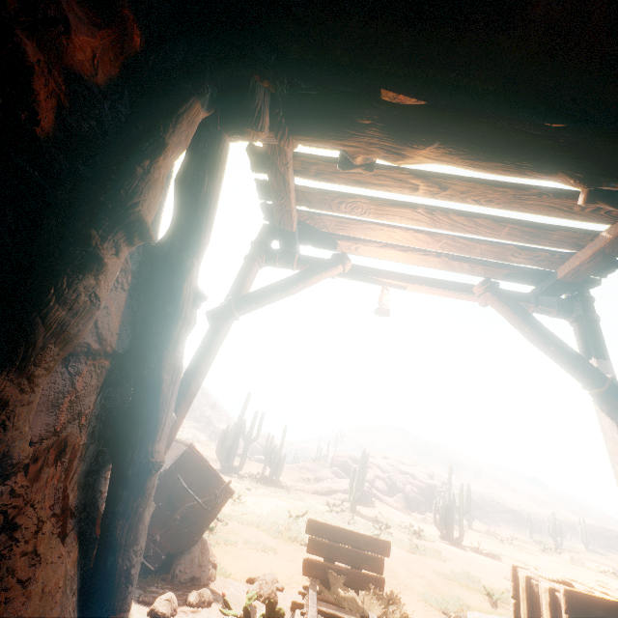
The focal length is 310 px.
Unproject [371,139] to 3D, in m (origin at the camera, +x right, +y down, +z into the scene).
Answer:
(0.51, -1.38, 2.52)

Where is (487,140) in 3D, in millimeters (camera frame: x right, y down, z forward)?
(1332, -1260, 2311)

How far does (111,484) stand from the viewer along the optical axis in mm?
2600

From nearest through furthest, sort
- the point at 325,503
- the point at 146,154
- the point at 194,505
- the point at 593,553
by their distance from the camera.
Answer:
1. the point at 146,154
2. the point at 194,505
3. the point at 325,503
4. the point at 593,553

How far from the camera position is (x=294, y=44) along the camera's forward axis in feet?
7.20

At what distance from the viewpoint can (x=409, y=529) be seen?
16859mm

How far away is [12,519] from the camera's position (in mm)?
1760

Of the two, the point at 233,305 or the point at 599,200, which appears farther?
the point at 233,305

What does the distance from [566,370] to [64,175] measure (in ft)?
17.2

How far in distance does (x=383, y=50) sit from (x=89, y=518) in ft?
14.1

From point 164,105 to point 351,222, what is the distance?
8.57 ft

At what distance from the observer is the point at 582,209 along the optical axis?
3199 millimetres

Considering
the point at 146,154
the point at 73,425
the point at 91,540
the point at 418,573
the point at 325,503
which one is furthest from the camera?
the point at 325,503

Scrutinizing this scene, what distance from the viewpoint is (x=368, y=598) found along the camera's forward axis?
368 centimetres

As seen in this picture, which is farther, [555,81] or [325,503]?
[325,503]

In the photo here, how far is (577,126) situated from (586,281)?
8.87 feet

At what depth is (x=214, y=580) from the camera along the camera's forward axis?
4062 mm

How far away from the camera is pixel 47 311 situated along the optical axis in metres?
1.44

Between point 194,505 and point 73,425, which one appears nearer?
point 73,425

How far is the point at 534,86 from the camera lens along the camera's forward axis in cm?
219

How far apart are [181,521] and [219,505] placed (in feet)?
1.70

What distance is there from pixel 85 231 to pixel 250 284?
3113 mm

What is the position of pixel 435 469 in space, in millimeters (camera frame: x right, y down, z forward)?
(29643, 37820, 72688)
